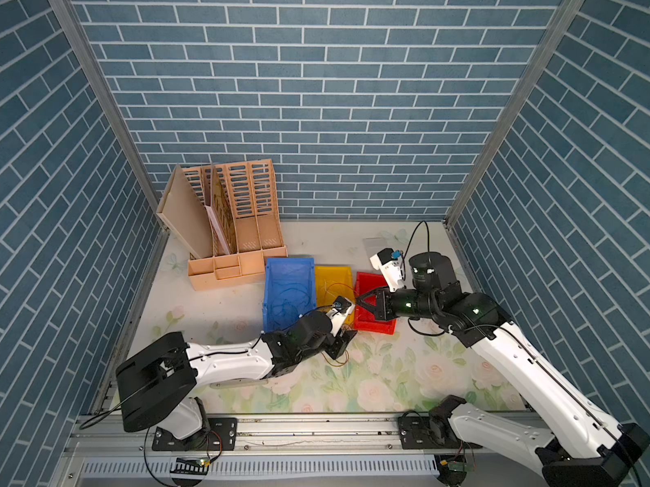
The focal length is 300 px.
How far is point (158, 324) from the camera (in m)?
0.94
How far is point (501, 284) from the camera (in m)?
0.98
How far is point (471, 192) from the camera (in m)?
1.14
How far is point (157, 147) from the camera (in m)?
1.01
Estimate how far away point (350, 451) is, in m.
0.73
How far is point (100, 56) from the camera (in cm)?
80.5
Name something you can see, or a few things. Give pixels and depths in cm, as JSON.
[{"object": "peach desk file organizer", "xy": [248, 192], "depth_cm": 111.6}, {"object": "small green circuit board", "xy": [459, 466], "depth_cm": 71.7}, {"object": "aluminium mounting rail", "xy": [271, 450], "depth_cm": 73.7}, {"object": "beige folder board", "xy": [180, 204], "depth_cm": 99.0}, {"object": "pink framed printed board", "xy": [218, 211], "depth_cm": 90.4}]
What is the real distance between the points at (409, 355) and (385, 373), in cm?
9.9
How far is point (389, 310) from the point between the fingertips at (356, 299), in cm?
10.4
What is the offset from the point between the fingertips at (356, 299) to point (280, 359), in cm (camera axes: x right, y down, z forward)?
-17.2, 10.1, -10.7
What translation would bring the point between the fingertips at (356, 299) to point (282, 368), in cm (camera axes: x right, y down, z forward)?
-16.9, 12.0, -10.4
